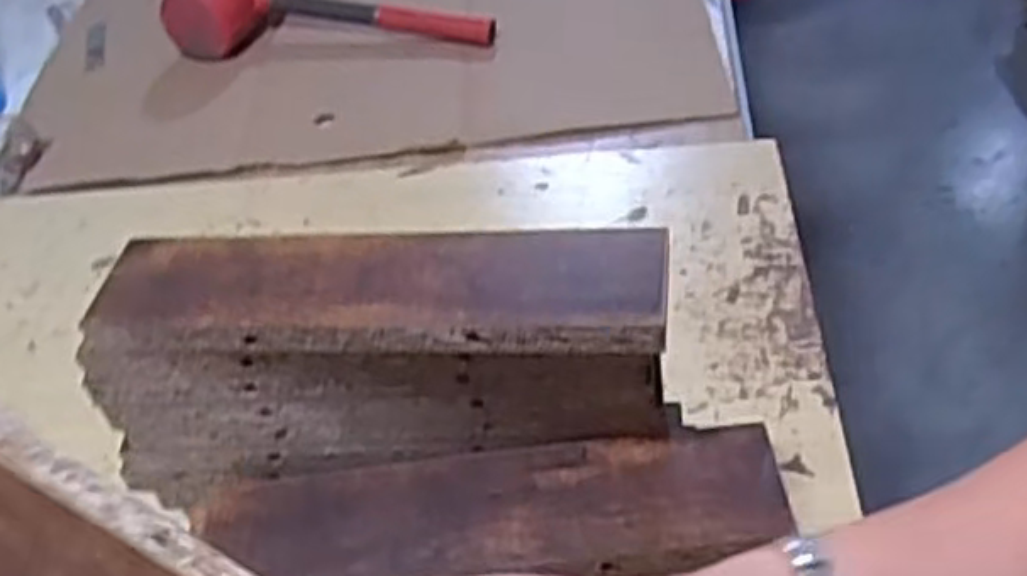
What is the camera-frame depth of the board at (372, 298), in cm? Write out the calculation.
Opposite edges: (101, 291), (666, 291)
Physical span parallel to the image plane ≈ 24.3 cm
Span in pixels = 666 − 101 = 565 px
Focal length ≈ 1090 px
Distance = focal length × physical span ÷ span in pixels = 1090 × 24.3 ÷ 565 = 46.9 cm
